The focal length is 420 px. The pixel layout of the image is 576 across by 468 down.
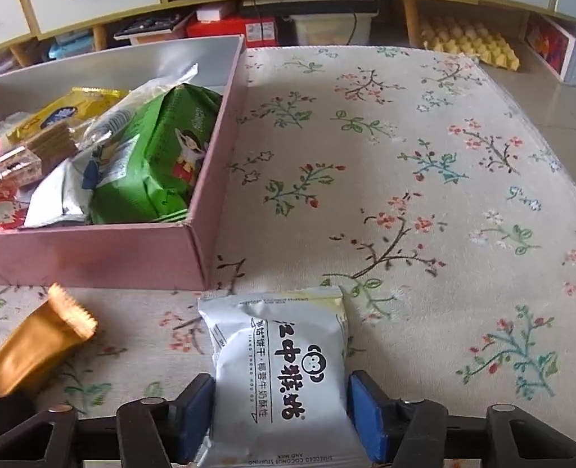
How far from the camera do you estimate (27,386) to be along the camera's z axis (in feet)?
0.50

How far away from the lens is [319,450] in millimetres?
114

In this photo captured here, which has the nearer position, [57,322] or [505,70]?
[57,322]

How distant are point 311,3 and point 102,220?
3.133 feet

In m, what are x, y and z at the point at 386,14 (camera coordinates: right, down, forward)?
(0.284, -0.645, 1.084)

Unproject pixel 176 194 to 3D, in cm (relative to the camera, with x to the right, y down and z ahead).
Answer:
(-4.8, -1.8, 17.7)

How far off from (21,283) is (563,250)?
0.30 m

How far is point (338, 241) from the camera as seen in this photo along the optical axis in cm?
21.1

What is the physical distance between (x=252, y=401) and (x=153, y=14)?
1.16m

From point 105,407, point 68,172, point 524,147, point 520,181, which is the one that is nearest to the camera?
point 105,407

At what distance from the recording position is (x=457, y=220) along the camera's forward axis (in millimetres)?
217

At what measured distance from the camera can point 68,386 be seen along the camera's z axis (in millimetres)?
163

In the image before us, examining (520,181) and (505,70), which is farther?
(505,70)

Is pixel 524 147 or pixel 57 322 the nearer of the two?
pixel 57 322

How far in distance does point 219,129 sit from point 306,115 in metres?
0.10

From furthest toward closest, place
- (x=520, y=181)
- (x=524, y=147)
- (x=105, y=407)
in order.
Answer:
(x=524, y=147)
(x=520, y=181)
(x=105, y=407)

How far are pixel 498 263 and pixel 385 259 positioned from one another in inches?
2.37

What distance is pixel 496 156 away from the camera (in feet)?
0.83

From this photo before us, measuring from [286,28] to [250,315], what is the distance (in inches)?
41.79

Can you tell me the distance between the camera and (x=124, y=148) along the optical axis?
200mm

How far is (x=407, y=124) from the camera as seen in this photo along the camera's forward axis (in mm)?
278

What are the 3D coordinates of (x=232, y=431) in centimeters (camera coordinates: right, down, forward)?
(-1.7, 6.0, 11.7)

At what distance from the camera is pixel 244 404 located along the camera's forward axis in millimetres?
122
